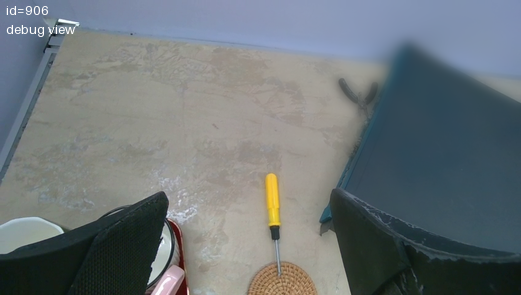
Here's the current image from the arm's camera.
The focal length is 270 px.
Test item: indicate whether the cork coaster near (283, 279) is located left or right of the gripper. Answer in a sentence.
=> That's right.
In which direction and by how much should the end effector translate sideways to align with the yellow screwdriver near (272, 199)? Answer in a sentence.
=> It comes to 2.0 cm to the right.
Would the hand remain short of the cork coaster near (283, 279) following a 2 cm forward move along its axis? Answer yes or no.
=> Yes
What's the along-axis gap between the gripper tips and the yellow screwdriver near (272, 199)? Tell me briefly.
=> 13.1 cm.
